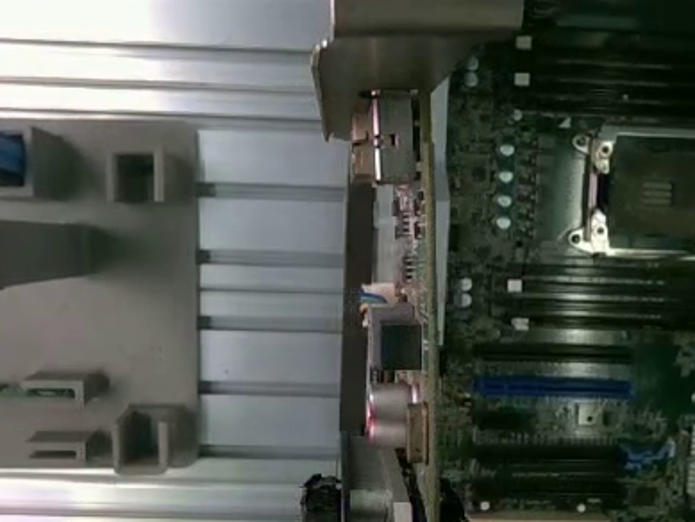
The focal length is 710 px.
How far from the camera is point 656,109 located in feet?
1.33

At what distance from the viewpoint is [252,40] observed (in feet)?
1.37

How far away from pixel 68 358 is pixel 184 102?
0.548 ft

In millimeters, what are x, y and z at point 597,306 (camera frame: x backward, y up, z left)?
(-410, -27, -146)

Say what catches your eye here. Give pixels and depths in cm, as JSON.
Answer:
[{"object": "motherboard", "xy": [672, 308], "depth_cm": 41.0}]

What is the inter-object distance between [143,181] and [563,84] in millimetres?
245

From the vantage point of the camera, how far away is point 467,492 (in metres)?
0.41

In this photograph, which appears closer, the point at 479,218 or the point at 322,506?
the point at 322,506

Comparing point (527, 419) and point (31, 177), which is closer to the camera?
point (31, 177)

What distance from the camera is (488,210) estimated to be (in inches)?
16.04

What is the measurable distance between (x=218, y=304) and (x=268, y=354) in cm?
4.3

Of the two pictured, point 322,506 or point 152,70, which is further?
point 152,70

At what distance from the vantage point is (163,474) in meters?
0.43

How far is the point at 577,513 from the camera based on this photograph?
412mm

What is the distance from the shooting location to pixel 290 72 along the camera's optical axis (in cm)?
42.0

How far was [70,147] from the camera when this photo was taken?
414mm

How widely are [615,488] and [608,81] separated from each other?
0.24 meters

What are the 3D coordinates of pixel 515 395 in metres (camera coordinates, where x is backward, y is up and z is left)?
(-0.412, -0.080, -0.099)
